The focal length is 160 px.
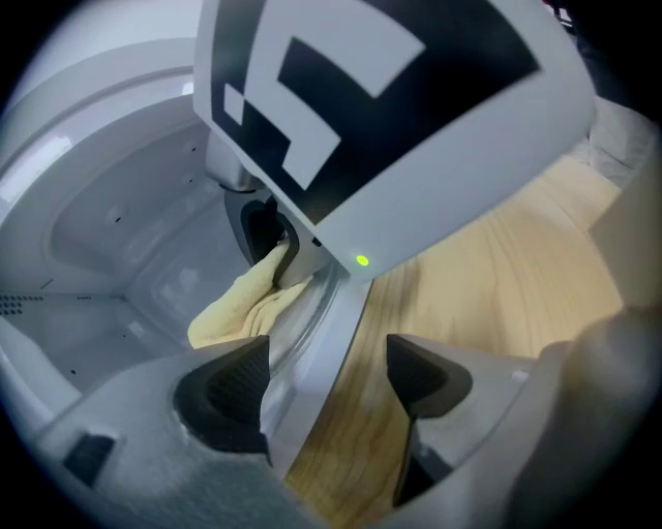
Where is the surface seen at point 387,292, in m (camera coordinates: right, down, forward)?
(0.054, 0.030, 0.143)

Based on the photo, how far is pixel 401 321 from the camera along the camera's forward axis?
118mm

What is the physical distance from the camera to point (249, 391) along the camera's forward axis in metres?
0.043

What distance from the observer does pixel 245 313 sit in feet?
0.389

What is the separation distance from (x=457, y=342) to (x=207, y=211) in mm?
401

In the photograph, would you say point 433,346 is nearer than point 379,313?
Yes

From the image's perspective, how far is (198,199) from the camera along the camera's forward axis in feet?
0.688

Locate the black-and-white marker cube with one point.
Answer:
(383, 104)

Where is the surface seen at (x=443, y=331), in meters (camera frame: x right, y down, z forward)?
(0.082, 0.051, 0.094)

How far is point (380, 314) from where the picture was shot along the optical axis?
13.1cm

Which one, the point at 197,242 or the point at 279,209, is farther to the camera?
the point at 197,242

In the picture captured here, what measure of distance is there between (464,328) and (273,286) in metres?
0.161

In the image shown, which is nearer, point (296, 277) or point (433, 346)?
point (433, 346)

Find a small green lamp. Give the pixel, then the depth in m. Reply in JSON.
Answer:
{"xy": [361, 261], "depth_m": 0.059}

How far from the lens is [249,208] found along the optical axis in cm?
11.3

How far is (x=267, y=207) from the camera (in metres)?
0.109

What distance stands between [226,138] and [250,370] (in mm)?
91

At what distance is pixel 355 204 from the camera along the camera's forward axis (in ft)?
0.145

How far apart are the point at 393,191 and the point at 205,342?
117 mm
